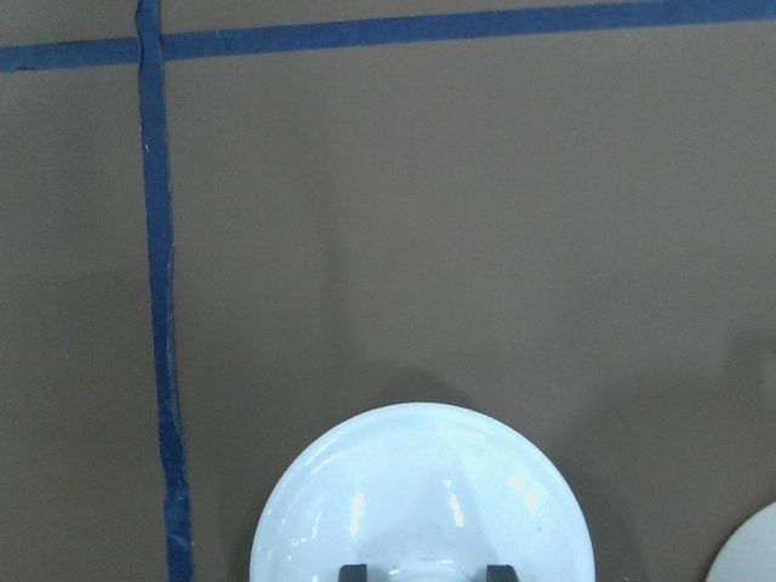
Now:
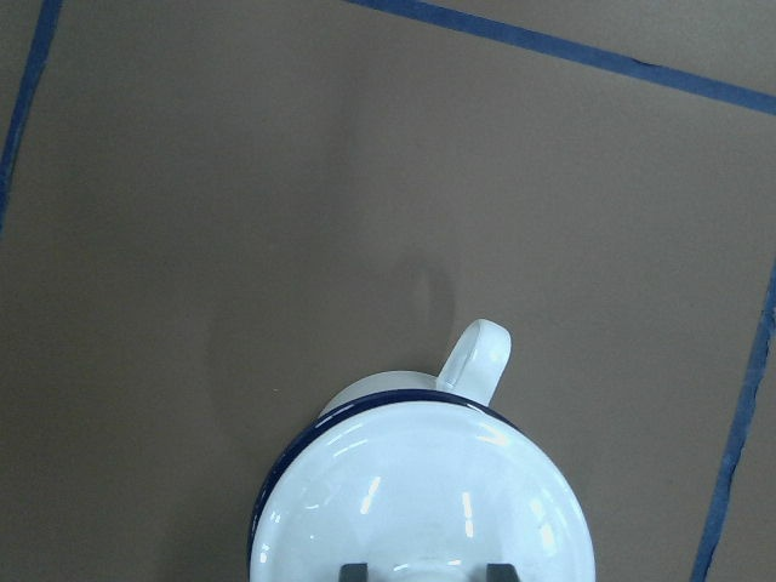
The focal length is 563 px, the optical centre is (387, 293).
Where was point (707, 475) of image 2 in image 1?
out of view
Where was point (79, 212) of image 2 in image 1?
[285, 423]
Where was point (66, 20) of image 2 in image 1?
[184, 178]
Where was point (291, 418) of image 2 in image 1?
out of view
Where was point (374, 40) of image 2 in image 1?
[590, 73]
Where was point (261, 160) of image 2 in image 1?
[498, 275]
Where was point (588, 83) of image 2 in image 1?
out of view
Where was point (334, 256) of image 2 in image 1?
[635, 367]
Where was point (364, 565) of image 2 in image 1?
moved
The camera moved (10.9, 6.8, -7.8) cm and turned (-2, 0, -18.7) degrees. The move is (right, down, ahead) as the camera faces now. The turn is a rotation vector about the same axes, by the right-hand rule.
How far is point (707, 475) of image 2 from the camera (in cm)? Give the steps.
In image 1: out of view, so can't triangulate
Depth ≈ 29.4 cm
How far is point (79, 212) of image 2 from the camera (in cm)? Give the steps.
In image 1: (285, 423)
Lens distortion: small
With the camera's turn undone = (285, 423) rotated by (2, 0, 18.7) degrees = (253, 364)
Parallax in x = 253 − 79 = 174 px
Pixels from centre = 253 − 387 = -134 px
Depth = (focal length × move right − pixels from centre × move ahead) / parallax = (563 × 10.9 − (-134) × (-7.8)) / 174 = (6136.7 − 1045.2) / 174 = 5091.5 / 174 = 29.3 cm
